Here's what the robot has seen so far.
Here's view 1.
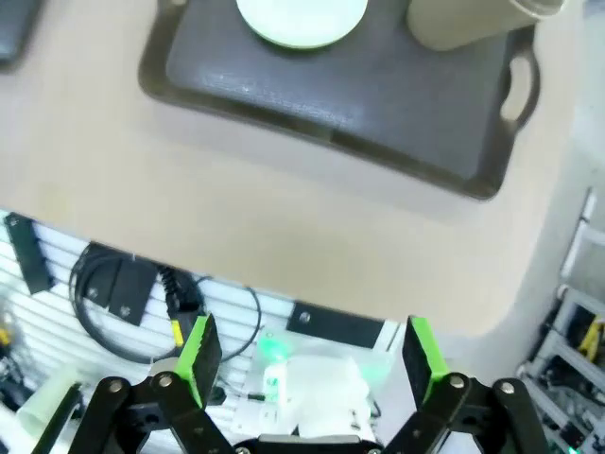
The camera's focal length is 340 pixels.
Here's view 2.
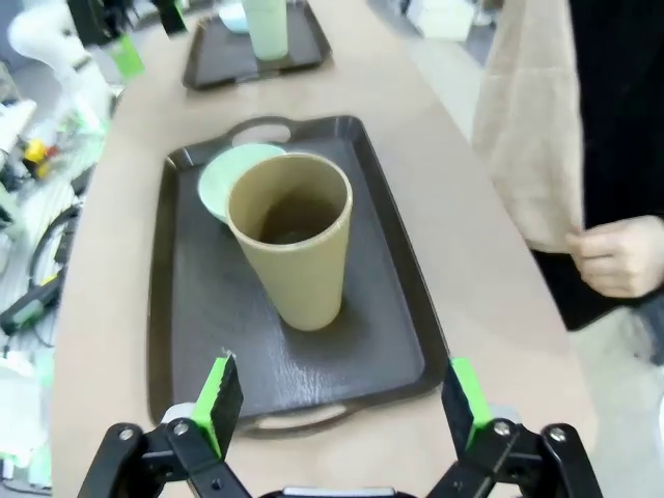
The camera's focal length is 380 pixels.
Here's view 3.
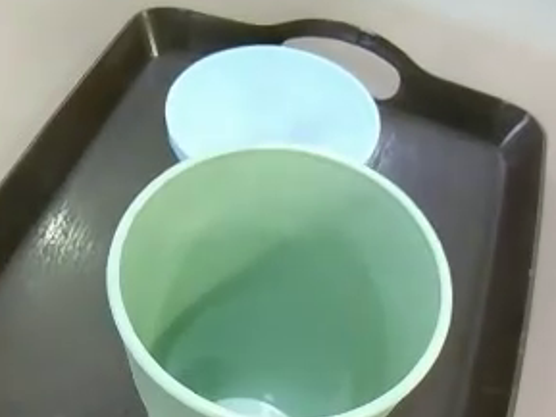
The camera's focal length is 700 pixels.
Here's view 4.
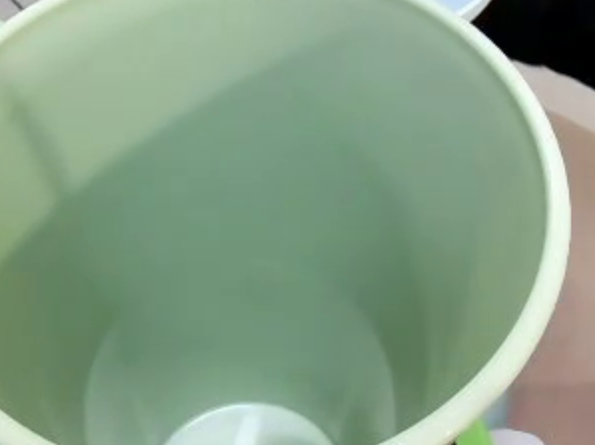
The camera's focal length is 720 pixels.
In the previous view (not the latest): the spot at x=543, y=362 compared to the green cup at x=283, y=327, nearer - the green cup at x=283, y=327
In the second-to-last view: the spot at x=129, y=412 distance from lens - 309 millimetres
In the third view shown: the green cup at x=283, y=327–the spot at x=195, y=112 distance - 149 millimetres
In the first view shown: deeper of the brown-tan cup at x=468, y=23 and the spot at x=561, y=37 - the spot at x=561, y=37
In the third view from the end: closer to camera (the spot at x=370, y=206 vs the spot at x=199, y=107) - the spot at x=370, y=206
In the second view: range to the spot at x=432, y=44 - 2349 millimetres
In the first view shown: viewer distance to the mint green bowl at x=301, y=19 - 250 millimetres
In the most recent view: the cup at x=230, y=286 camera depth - 163 millimetres
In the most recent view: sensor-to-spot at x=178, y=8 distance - 113 millimetres
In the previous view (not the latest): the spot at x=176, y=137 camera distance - 350 millimetres
